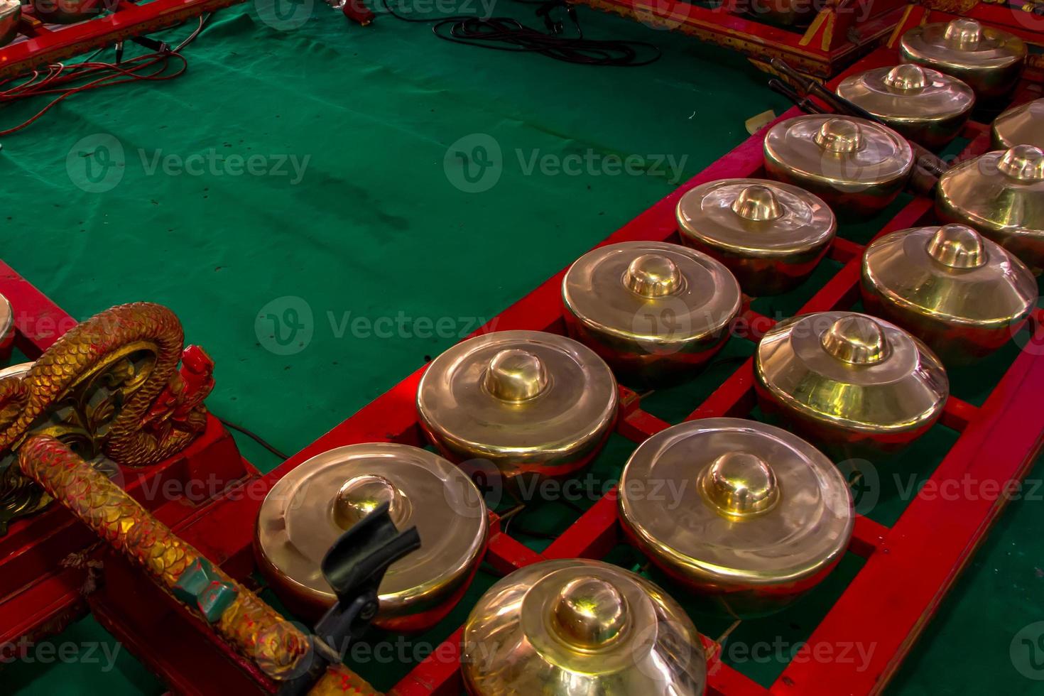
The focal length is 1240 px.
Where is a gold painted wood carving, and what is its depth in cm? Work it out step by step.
Location: (164, 556)
Edges: (26, 444), (297, 662)
Size in pixels = sqrt((297 - 26)^2 + (662 - 444)^2) = 348 px
Real size ≈ 28.8 cm
Depth = focal length * real size / size in pixels = 1240 * 28.8 / 348 = 102.6 cm
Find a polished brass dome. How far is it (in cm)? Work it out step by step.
Location: (353, 499)
Edges: (257, 524), (484, 533)
Size in pixels = sqrt((484 - 257)^2 + (533 - 524)^2) = 227 px
Real size ≈ 21.4 cm
Depth = focal length * real size / size in pixels = 1240 * 21.4 / 227 = 116.9 cm
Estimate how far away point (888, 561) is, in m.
1.22
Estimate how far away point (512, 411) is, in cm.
127.9
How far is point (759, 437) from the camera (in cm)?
126.1
